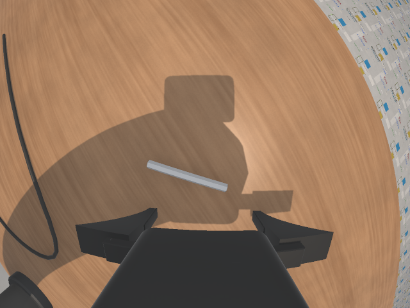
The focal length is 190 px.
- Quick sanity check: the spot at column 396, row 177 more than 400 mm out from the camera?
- yes
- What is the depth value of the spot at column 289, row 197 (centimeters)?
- 13.3 cm from the camera.
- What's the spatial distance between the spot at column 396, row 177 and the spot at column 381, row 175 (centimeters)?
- About 141.9 cm.
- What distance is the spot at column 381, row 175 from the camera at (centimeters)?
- 13.1 cm.
